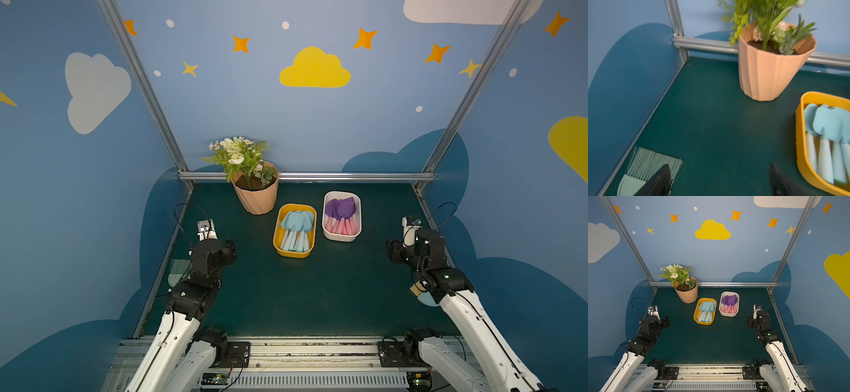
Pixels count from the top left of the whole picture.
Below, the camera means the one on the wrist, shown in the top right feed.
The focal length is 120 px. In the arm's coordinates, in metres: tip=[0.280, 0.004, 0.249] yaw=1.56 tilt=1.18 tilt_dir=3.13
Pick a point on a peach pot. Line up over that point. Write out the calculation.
Peach pot: at (764, 75)
Where the gripper would land: (720, 188)
Offset right in the image ≈ 0.118 m
Offset up in the image ≈ 0.214 m
Image right, in the arm's axes = (cos(yaw), sin(yaw)) = (cos(1.56), sin(1.56)) = (0.011, 1.000)
Image up, in the arm's axes = (-sin(yaw), cos(yaw)) = (-1.000, 0.011)
Move = offset right × image right + offset up × image up = 0.118 × (0.011, 1.000) + 0.214 × (-1.000, 0.011) = (-0.213, 0.120) m
Goal = tip + move = (0.280, 0.004) + (-0.213, 0.120) = (0.067, 0.124) m
Length of the move = √((-0.213)² + 0.120²) = 0.244 m
Lined up to begin with (within 0.02 m)? 0.244 ≥ 0.02, so no
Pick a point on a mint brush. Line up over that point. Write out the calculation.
Mint brush: at (648, 162)
Where the gripper would land: (720, 188)
Offset right in the image ≈ -0.172 m
Offset up in the image ≈ 0.048 m
Image right, in the arm's axes = (cos(yaw), sin(yaw)) = (cos(1.56), sin(1.56)) = (0.011, 1.000)
Image up, in the arm's axes = (-sin(yaw), cos(yaw)) = (-1.000, 0.011)
Move = offset right × image right + offset up × image up = -0.172 × (0.011, 1.000) + 0.048 × (-1.000, 0.011) = (-0.050, -0.171) m
Goal = tip + move = (0.280, 0.004) + (-0.050, -0.171) = (0.230, -0.167) m
Length of the move = √((-0.050)² + (-0.171)²) = 0.178 m
Lined up to begin with (within 0.02 m)? 0.178 ≥ 0.02, so no
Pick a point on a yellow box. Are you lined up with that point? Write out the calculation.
Yellow box: at (800, 147)
Where the gripper would land: (720, 188)
Offset right in the image ≈ 0.183 m
Offset up in the image ≈ 0.067 m
Image right, in the arm's axes = (cos(yaw), sin(yaw)) = (cos(1.56), sin(1.56)) = (0.011, 1.000)
Image up, in the arm's axes = (-sin(yaw), cos(yaw)) = (-1.000, 0.011)
Move = offset right × image right + offset up × image up = 0.183 × (0.011, 1.000) + 0.067 × (-1.000, 0.011) = (-0.065, 0.184) m
Goal = tip + move = (0.280, 0.004) + (-0.065, 0.184) = (0.215, 0.188) m
Length of the move = √((-0.065)² + 0.184²) = 0.195 m
Lined up (within 0.02 m)? 0.195 ≥ 0.02, so no
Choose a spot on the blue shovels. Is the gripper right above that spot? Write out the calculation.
Blue shovels: at (831, 123)
Where the gripper would land: (720, 188)
Offset right in the image ≈ 0.290 m
Offset up in the image ≈ 0.125 m
Image right, in the arm's axes = (cos(yaw), sin(yaw)) = (cos(1.56), sin(1.56)) = (0.011, 1.000)
Image up, in the arm's axes = (-sin(yaw), cos(yaw)) = (-1.000, 0.011)
Move = offset right × image right + offset up × image up = 0.290 × (0.011, 1.000) + 0.125 × (-1.000, 0.011) = (-0.122, 0.291) m
Goal = tip + move = (0.280, 0.004) + (-0.122, 0.291) = (0.158, 0.295) m
Length of the move = √((-0.122)² + 0.291²) = 0.316 m
Lined up (within 0.02 m)? 0.316 ≥ 0.02, so no
